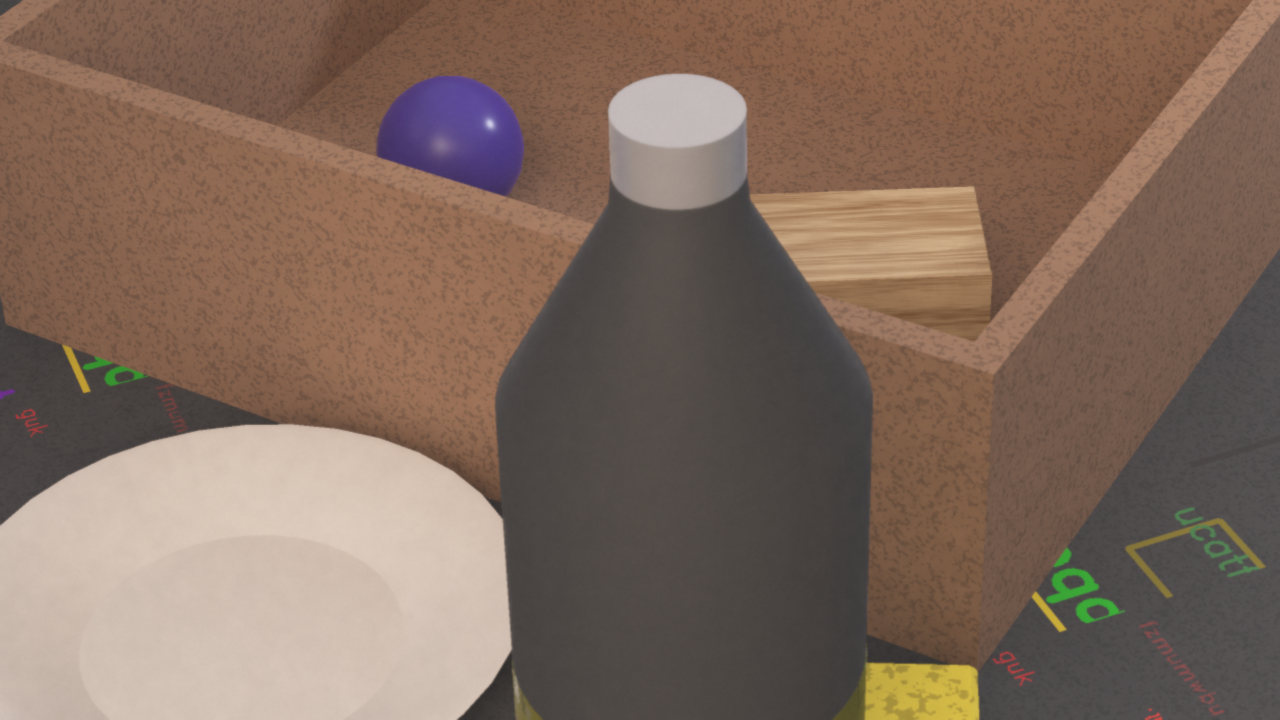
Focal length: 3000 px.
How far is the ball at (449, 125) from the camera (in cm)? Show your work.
True span ≈ 5.3 cm
Opposite edges: (389, 107), (523, 148)
Span in pixels = √((523 − 389)² + (148 − 107)²) = 140 px
Distance from the camera = focal length × true span / span in pixels = 3000 × 5.3 / 140 = 113.6 cm
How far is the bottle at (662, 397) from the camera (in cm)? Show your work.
True span ≈ 8.7 cm
Opposite edges: (495, 397), (872, 397)
Span in pixels = 872 − 495 = 377 px
Distance from the camera = focal length × true span / span in pixels = 3000 × 8.7 / 377 = 69.2 cm
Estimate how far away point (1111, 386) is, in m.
1.00
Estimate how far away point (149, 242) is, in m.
1.06
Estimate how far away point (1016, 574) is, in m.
0.97
